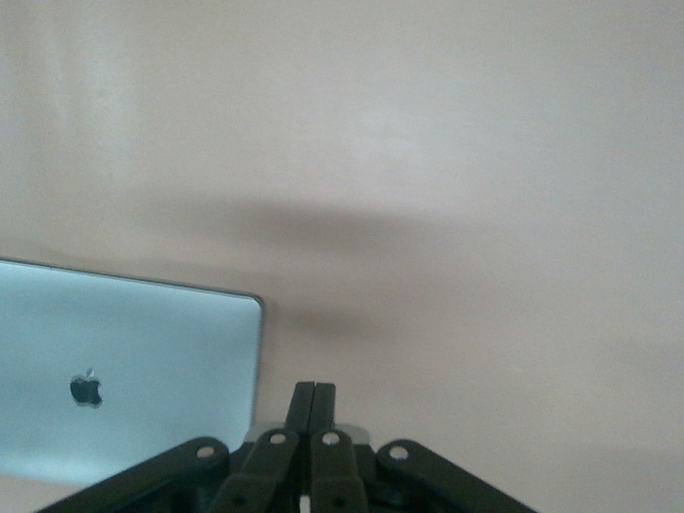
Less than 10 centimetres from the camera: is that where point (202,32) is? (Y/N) N
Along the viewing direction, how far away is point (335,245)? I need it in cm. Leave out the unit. 34.7
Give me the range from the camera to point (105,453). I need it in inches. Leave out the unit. 15.2
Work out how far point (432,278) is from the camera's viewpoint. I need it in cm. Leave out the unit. 35.0
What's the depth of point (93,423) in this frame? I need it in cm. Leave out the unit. 37.9
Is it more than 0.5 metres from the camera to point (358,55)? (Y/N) N
